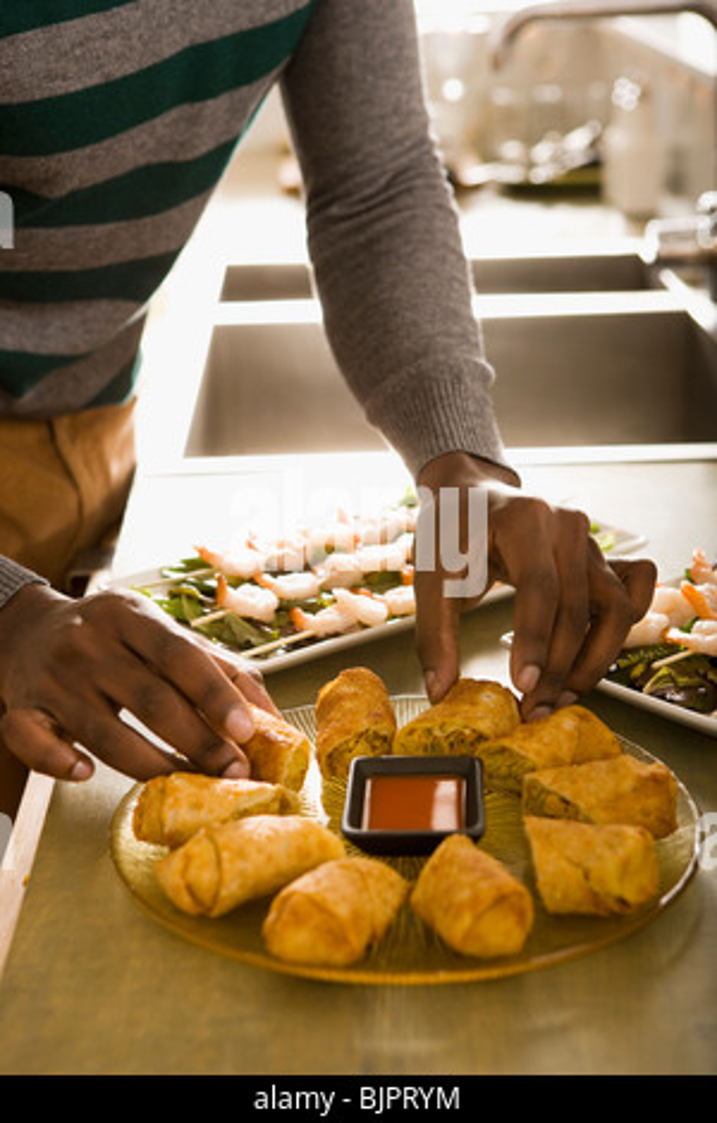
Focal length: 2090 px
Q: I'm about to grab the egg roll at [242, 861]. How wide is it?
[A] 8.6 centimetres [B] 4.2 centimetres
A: B
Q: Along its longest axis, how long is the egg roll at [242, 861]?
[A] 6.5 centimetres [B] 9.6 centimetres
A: B
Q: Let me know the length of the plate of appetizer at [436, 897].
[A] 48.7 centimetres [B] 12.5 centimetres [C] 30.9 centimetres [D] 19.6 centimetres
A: C
